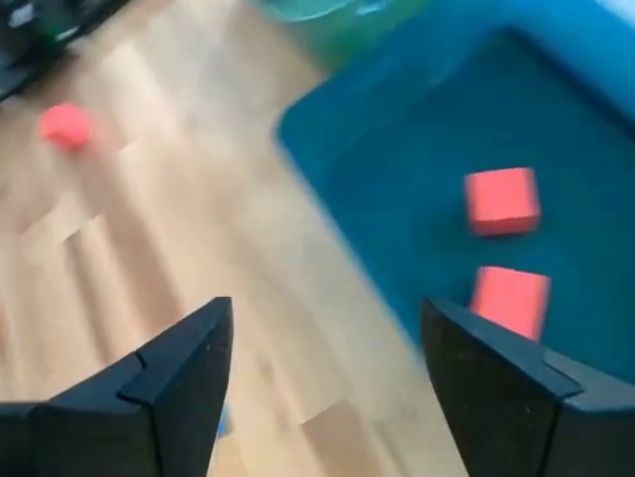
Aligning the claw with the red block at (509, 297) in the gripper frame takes 10.9 cm right and 5.6 cm down.
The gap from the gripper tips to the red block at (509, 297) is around 16.6 cm.
